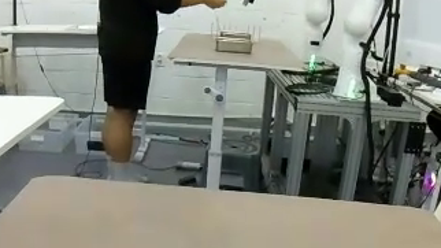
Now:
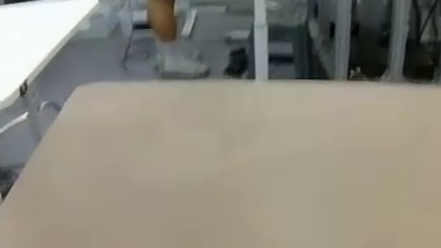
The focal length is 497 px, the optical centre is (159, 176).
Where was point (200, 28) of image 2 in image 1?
[152, 155]
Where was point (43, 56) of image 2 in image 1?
[2, 144]
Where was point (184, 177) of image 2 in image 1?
out of view
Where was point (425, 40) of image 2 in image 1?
[375, 179]
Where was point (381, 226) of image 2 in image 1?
out of view
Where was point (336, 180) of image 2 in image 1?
out of view
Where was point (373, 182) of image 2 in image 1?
out of view
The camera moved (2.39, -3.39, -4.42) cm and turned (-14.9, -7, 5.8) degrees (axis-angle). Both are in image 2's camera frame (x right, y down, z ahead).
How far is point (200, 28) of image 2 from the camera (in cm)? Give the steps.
In image 1: (152, 155)
Lens distortion: too large to triangulate
Estimated depth ≈ 349.8 cm
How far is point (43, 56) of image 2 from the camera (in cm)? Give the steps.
In image 1: (2, 144)
Lens distortion: too large to triangulate
Estimated depth ≈ 90.1 cm
